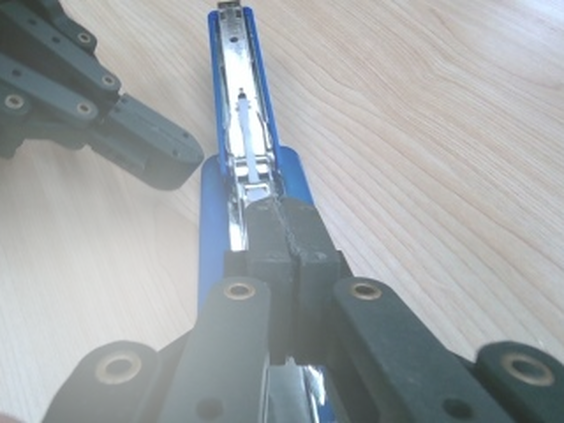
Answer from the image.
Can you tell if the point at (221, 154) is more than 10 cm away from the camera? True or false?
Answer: true
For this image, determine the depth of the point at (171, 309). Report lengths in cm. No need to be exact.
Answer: 15 cm
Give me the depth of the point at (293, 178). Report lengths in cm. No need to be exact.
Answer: 18 cm
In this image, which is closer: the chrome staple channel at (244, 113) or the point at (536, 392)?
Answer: the point at (536, 392)
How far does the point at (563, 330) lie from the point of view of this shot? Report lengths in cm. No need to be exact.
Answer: 15 cm
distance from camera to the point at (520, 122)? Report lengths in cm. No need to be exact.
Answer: 21 cm
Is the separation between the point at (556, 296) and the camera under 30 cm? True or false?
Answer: true
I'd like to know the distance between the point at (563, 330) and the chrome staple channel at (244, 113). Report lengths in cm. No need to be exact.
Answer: 15 cm
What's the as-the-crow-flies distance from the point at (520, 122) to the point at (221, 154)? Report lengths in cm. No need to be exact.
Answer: 16 cm
